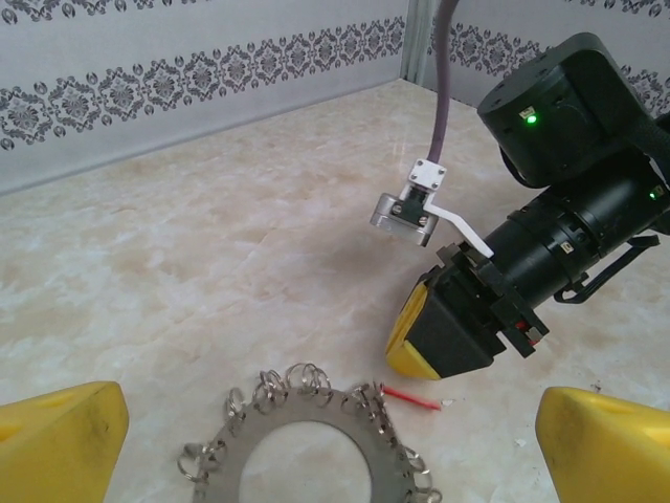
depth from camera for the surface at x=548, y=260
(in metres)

0.243 m

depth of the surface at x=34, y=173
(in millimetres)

535 mm

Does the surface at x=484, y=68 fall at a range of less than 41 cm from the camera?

No

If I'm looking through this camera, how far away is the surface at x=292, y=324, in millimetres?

361 mm

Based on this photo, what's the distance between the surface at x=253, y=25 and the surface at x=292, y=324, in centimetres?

50.1 cm

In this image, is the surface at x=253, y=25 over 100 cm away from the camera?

No

